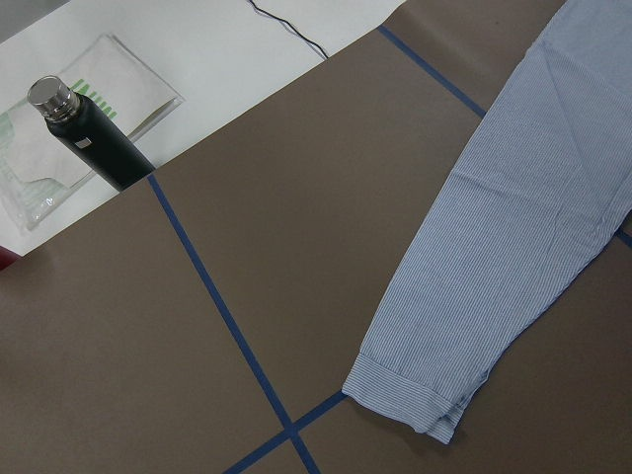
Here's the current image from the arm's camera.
Comparing how far the spot at (146, 317) and the spot at (57, 206) are from the camera, the nearer is the spot at (146, 317).
The camera's distance to the black bottle seen at (88, 139) comes out to 623 mm.
Between the spot at (188, 258) and the spot at (551, 284), the lens is nearest to the spot at (551, 284).
The estimated distance from the black bottle seen at (88, 139) to the spot at (188, 258) is 221 mm.
Along the camera's viewing axis, the spot at (559, 326) is 464 mm out.
From the lens, the spot at (544, 250) is about 497 mm away.
